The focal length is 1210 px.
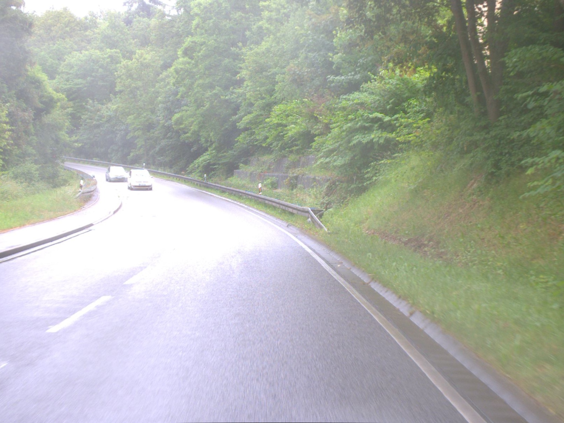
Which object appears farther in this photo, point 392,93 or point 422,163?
point 392,93

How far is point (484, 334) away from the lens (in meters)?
11.1

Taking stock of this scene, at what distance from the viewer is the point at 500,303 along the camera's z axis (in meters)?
13.2

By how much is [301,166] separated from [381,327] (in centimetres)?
5223

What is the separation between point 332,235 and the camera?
31363mm

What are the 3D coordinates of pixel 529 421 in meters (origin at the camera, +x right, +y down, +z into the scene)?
(1.64, 1.38, 8.01)

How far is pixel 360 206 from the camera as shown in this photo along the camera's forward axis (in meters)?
42.1

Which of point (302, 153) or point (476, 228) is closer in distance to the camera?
point (476, 228)

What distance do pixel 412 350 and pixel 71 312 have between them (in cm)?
496

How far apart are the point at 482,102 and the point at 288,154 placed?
42.1 metres

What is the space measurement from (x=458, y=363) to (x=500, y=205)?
16930 millimetres

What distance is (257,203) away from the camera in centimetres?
6594

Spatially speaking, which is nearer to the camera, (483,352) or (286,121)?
(483,352)

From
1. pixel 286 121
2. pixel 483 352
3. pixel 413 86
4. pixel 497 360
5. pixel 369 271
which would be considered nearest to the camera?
pixel 497 360

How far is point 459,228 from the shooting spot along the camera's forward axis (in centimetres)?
2780

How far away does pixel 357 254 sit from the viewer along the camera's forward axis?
23.9 m

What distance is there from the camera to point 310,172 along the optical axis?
5837cm

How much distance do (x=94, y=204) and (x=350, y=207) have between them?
16.6m

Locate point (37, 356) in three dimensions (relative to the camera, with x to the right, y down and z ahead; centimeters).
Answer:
(-215, 127, 1064)

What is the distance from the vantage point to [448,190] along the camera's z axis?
106 feet

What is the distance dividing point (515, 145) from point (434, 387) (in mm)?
19929

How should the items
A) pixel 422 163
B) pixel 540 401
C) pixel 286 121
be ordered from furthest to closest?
1. pixel 286 121
2. pixel 422 163
3. pixel 540 401

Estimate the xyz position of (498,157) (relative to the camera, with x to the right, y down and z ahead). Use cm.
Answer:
(514, -126, 2862)
